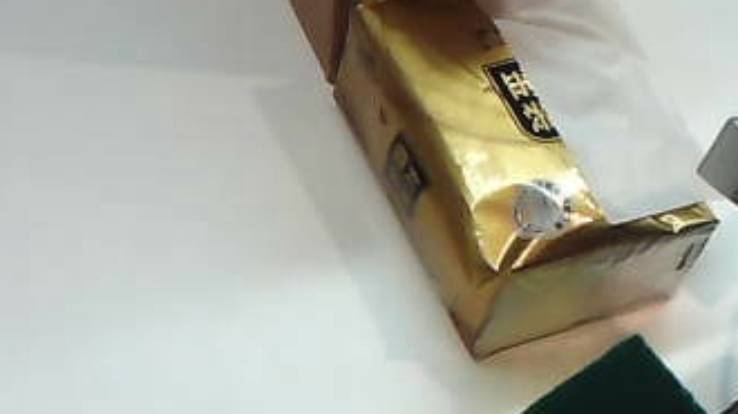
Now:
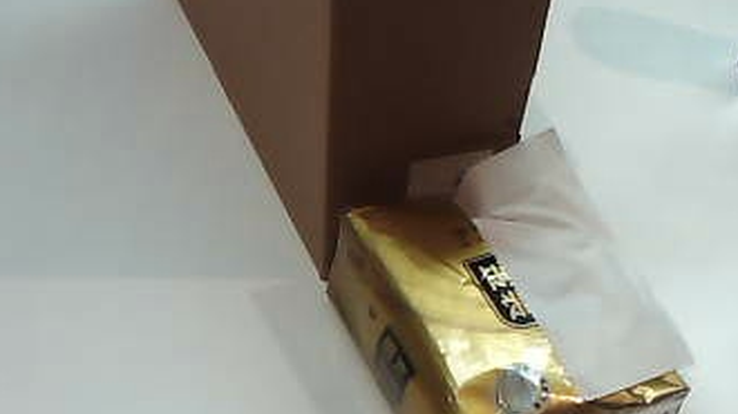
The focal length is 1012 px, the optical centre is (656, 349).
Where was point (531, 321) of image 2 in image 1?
[554, 135]
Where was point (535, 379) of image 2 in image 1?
[557, 198]
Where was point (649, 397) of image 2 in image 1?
[677, 226]
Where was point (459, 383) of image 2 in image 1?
[476, 197]
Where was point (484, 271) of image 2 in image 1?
[505, 78]
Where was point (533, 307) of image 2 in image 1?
[557, 121]
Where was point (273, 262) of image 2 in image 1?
[276, 59]
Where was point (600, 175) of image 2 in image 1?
out of view
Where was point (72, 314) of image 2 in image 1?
[59, 99]
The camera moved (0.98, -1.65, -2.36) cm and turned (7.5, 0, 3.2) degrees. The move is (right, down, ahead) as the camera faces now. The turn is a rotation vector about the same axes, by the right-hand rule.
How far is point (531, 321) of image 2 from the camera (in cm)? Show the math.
Same point in image 1: (554, 135)
Lens distortion: small
With the camera's turn undone = (554, 135) rotated by (-7.5, 0, -3.2) degrees = (548, 276)
Disparity in y = 276 - 321 = -45 px
Pixels from centre = 276 - 349 = -73 px
Depth = (focal length * move down - pixels from centre * move ahead) / disparity = (1012 * (-1.65) - (-73) * (-2.36)) / (-45) = (-1669.8 - 172.28) / (-45) = -1842.08 / (-45) = 40.9 cm
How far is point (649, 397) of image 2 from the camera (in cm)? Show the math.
Same point in image 1: (677, 226)
Lens distortion: small
With the camera's turn undone = (677, 226) rotated by (-7.5, 0, -3.2) degrees = (674, 358)
Disparity in y = 358 - 397 = -39 px
Pixels from centre = 358 - 349 = 9 px
Depth = (focal length * move down - pixels from centre * move ahead) / disparity = (1012 * (-1.65) - 9 * (-2.36)) / (-39) = (-1669.8 - (-21.24)) / (-39) = -1648.56 / (-39) = 42.3 cm
